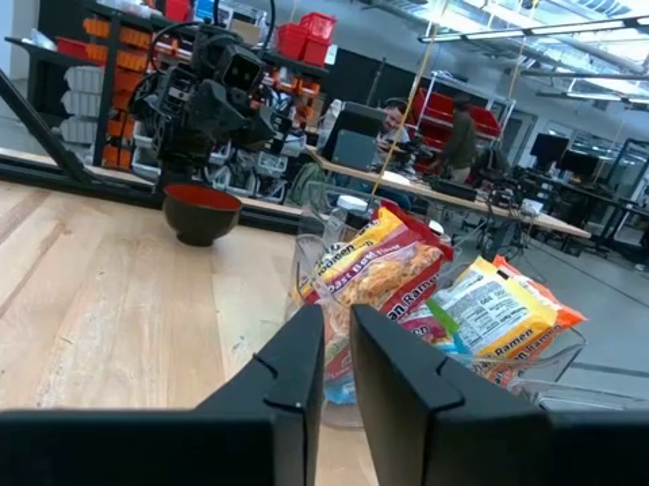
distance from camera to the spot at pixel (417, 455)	6.5 centimeters
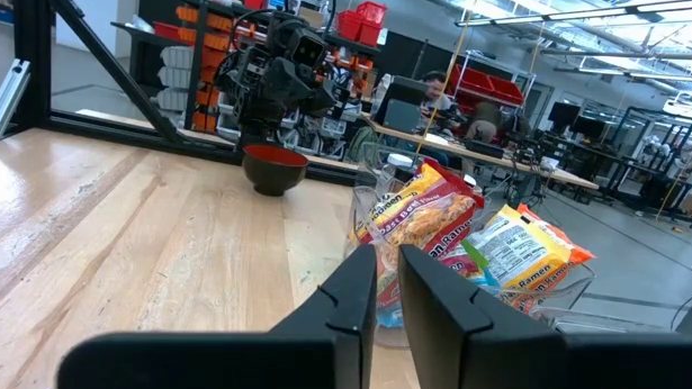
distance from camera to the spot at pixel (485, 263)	40.7 centimeters
